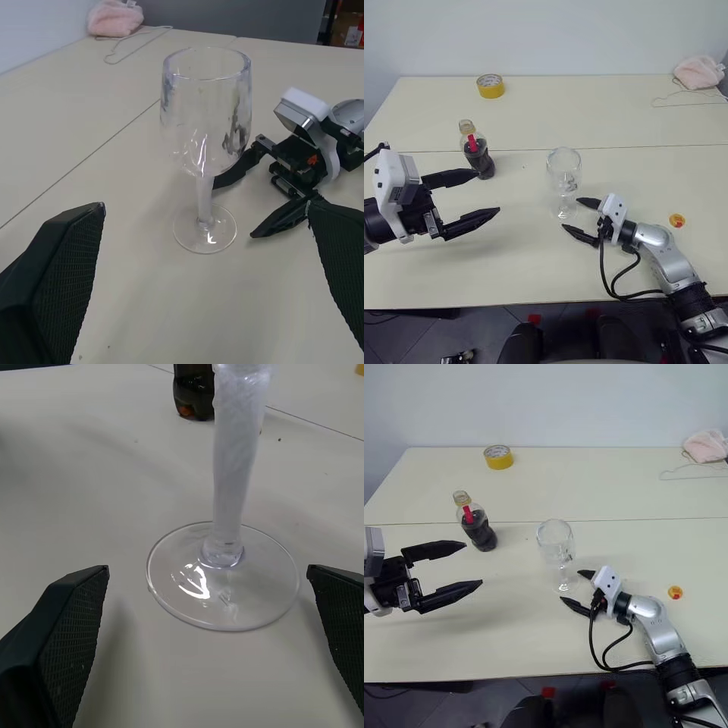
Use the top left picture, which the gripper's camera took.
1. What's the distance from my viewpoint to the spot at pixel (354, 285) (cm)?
7.6 centimeters.
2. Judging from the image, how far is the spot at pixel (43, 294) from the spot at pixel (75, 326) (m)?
0.021 meters.
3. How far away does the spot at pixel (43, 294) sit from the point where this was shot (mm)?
60 millimeters.
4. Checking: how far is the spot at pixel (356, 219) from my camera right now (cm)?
7.7 centimeters.
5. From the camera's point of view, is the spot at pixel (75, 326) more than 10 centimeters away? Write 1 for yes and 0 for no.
0
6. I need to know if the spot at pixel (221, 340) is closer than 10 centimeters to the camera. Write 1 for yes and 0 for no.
0
